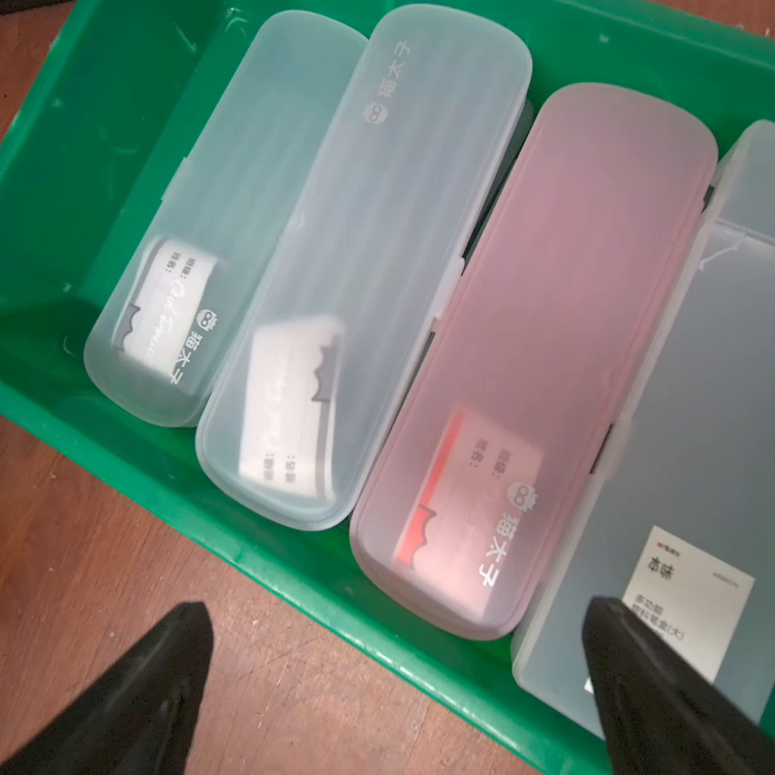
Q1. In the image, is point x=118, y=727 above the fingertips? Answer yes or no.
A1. No.

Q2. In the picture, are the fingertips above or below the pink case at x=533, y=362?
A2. In the picture, the fingertips are below the pink case at x=533, y=362.

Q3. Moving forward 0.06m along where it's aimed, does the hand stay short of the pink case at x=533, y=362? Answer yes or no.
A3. Yes.

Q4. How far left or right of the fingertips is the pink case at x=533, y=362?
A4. Maybe 2.0in right.

